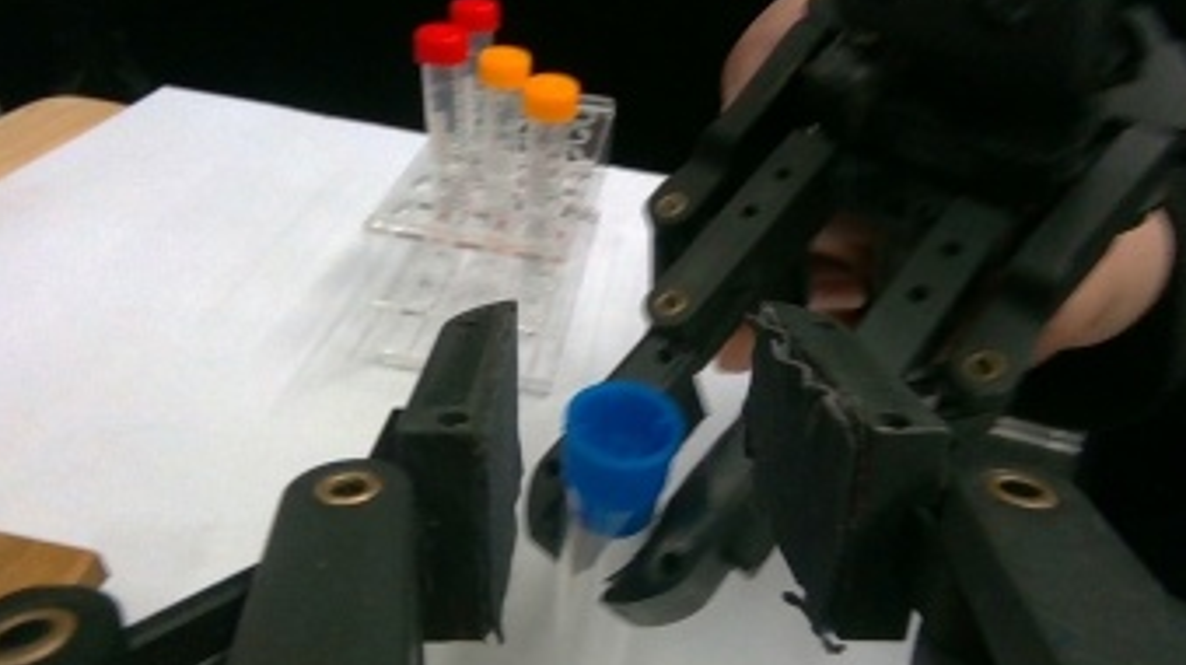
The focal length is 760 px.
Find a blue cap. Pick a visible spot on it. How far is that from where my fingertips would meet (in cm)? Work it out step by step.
Where the fingertips would meet: pixel (631, 391), depth ≈ 11.4 cm
Blue cap: pixel (624, 421), depth ≈ 11.1 cm
Ahead = object depth - fingertip depth = 11.1 - 11.4 = -0.3 cm
Right of the fingertips ≈ -0.1 cm
Down from the fingertips ≈ 0.4 cm
Total distance = √(ahead² + right² + down²) = √((-0.3)² + (-0.1)² + 0.4²) = 0.5 cm
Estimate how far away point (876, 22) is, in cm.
14.8
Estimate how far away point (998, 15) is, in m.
0.128
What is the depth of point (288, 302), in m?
0.367
